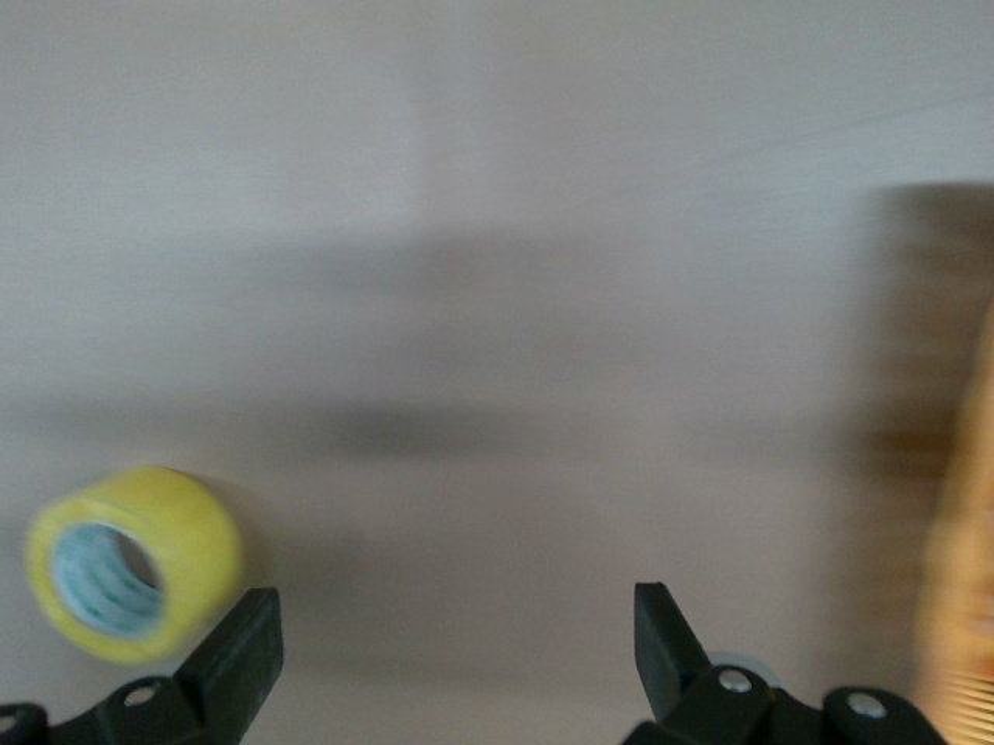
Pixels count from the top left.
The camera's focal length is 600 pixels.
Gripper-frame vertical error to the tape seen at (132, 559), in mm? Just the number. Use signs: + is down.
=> 73
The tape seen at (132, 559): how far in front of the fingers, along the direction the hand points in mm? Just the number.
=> 188
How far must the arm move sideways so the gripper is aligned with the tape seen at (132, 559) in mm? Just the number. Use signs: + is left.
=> 208
